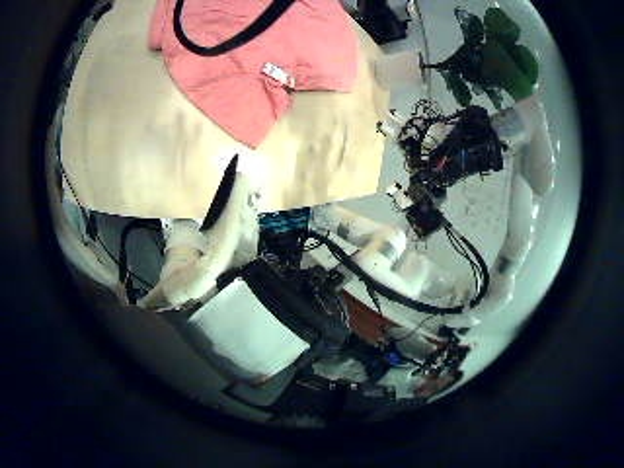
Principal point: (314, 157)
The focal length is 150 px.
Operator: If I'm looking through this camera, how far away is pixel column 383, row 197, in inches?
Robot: 45.1
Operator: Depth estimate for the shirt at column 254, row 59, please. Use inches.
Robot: 10.8
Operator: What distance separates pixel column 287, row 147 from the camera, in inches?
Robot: 15.0
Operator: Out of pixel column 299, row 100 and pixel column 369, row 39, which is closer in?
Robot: pixel column 299, row 100
